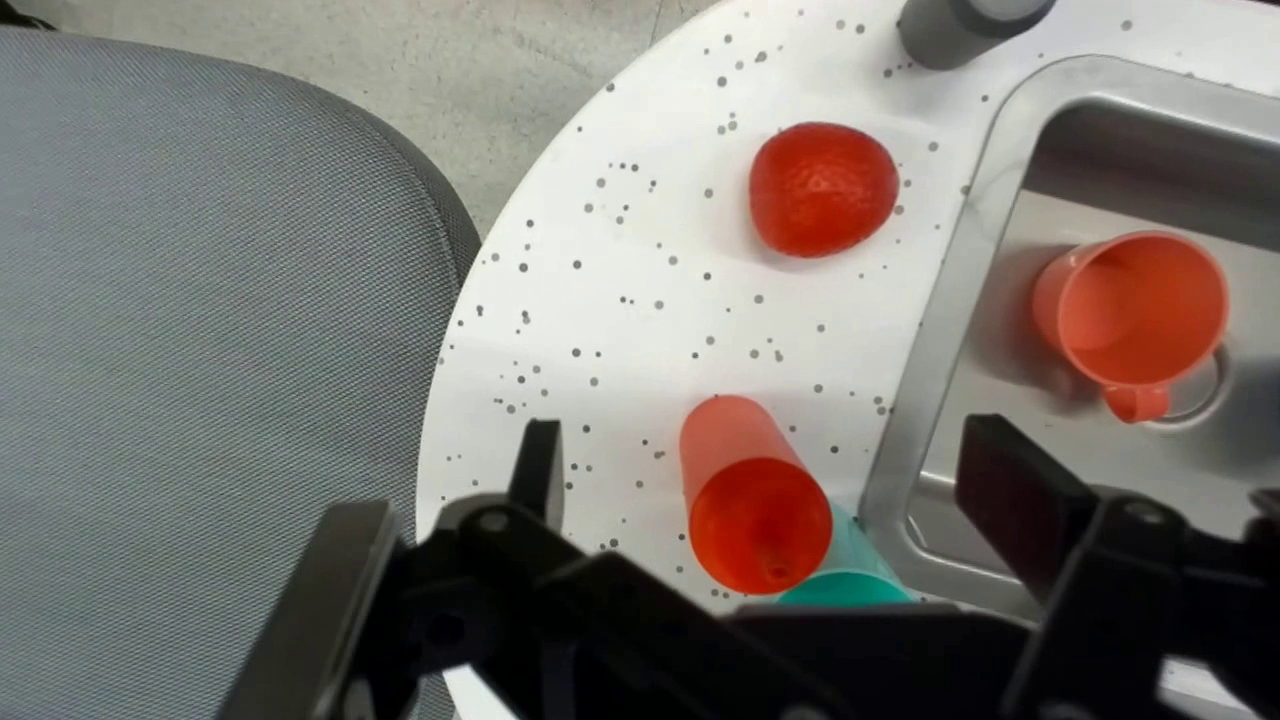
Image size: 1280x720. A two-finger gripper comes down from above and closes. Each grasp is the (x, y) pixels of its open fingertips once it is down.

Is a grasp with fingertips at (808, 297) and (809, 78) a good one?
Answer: Yes

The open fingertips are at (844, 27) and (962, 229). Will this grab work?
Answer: No

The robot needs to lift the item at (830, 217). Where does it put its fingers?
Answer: [[788, 93], [846, 282]]

